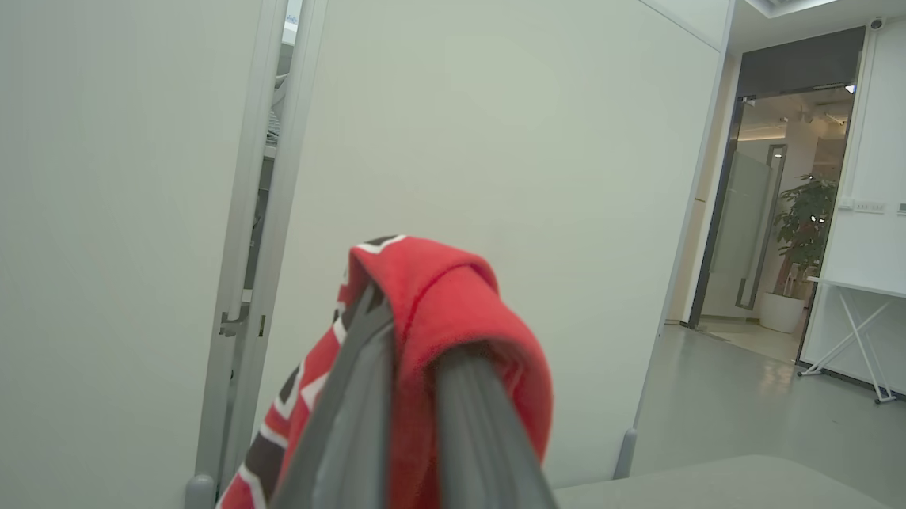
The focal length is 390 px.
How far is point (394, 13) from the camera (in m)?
0.616
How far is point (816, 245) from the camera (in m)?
3.480
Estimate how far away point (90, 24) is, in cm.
46.9
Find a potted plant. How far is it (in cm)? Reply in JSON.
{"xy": [805, 231], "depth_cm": 356.7}
